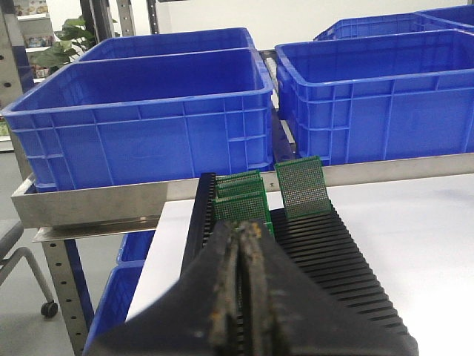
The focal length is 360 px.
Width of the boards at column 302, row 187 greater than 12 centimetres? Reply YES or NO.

NO

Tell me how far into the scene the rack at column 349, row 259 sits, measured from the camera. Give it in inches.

Approx. 14.9 inches

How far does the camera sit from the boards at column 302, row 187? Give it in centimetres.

Approx. 47.7 centimetres

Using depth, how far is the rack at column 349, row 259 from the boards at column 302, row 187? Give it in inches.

Approx. 4.9 inches

